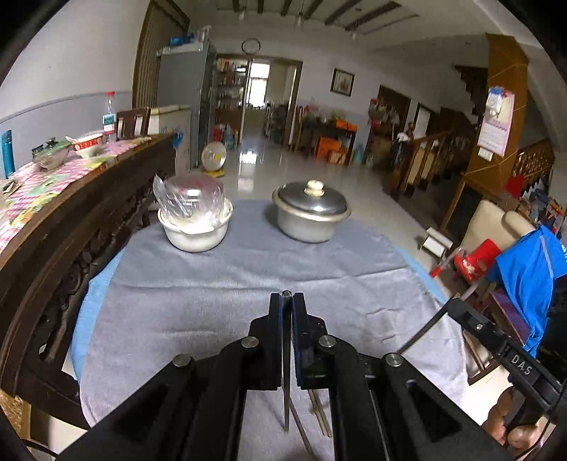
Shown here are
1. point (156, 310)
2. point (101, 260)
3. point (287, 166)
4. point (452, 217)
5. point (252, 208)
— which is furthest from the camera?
point (287, 166)

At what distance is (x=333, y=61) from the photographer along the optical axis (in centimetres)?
322.6

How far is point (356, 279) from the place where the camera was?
19.27 inches

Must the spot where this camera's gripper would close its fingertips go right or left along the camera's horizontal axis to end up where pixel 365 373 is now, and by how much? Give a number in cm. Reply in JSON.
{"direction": "right", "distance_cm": 3.1}

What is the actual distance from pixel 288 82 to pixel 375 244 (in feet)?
15.023

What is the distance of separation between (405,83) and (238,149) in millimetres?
4217

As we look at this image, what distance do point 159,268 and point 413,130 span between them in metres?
3.432

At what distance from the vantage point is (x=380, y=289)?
18.52 inches

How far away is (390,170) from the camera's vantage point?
3.647 meters

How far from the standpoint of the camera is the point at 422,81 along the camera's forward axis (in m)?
3.334

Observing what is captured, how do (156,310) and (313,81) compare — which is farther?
(313,81)

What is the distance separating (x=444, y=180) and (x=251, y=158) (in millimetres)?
3179

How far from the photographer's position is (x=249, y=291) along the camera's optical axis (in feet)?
1.365

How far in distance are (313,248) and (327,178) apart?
107.37 inches

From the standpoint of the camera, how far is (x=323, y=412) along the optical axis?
0.239 m

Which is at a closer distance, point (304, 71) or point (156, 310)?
point (156, 310)

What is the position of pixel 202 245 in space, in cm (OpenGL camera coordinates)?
(-17.9, -0.5, -46.5)

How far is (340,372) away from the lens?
0.204 ft

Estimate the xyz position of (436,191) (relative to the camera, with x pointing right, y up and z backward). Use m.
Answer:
(2.259, 0.767, -2.558)

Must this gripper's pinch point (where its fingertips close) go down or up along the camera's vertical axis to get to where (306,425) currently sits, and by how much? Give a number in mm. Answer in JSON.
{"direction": "down", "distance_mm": 218}

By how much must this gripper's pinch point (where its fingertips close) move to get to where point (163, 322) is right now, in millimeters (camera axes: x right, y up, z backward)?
(-207, -102, -188)

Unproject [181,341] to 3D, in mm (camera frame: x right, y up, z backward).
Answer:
(-164, -158, -300)

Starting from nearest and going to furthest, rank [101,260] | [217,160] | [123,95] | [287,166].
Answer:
[101,260] → [123,95] → [217,160] → [287,166]

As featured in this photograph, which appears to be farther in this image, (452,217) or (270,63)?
(270,63)

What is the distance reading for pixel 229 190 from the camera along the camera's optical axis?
7.281 ft

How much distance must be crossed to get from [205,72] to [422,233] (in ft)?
10.814

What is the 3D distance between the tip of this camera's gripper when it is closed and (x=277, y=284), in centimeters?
31.4
